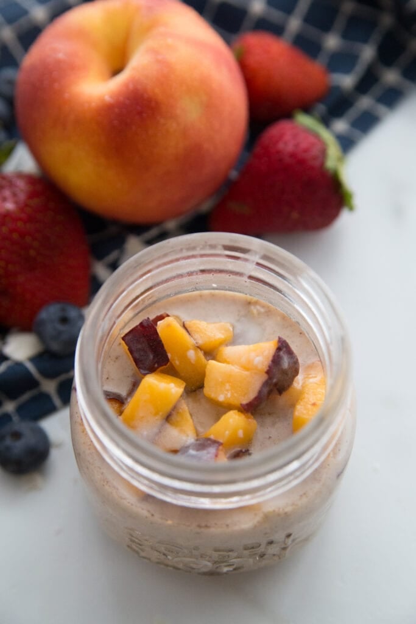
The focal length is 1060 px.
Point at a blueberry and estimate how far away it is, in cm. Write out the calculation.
Pixel: (59, 327)
Endpoints: (58, 354), (59, 302)
Span in the image = √((59 − 58)² + (354 − 302)²) = 52 px
Physical span ≈ 1.9 cm
Depth = focal length × physical span / span in the image = 1060 × 1.9 / 52 = 38.7 cm
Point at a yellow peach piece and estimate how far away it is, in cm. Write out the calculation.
Pixel: (309, 396)
Endpoints: (295, 432), (319, 362)
Span in the image = √((319 − 295)² + (432 − 362)²) = 74 px
Physical span ≈ 2.2 cm
Depth = focal length × physical span / span in the image = 1060 × 2.2 / 74 = 31.5 cm
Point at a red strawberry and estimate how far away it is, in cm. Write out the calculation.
Pixel: (287, 182)
Endpoints: (214, 230), (337, 142)
Span in the image = √((337 − 214)² + (230 − 142)²) = 151 px
Physical span ≈ 5.9 cm
Depth = focal length × physical span / span in the image = 1060 × 5.9 / 151 = 41.4 cm
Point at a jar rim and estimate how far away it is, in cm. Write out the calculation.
Pixel: (178, 466)
Endpoints: (155, 492), (271, 243)
Span in the image = √((271 − 155)² + (492 − 243)²) = 275 px
Physical span ≈ 7.7 cm
Depth = focal length × physical span / span in the image = 1060 × 7.7 / 275 = 29.7 cm
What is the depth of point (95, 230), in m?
0.43
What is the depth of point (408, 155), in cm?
45.1
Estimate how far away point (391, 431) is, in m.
0.38
